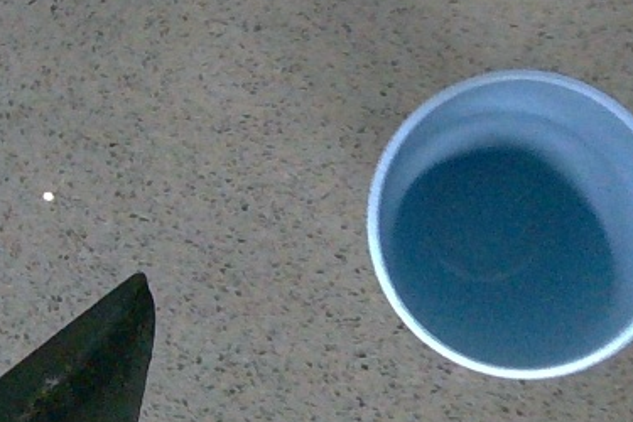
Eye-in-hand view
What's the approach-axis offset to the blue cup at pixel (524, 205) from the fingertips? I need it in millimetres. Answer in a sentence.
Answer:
The axial distance from the jaws to the blue cup at pixel (524, 205) is 147 mm.
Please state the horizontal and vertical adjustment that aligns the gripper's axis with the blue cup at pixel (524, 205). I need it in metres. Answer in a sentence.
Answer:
Aligning the claw with the blue cup at pixel (524, 205) in the gripper's frame takes 0.057 m right and 0.083 m down.
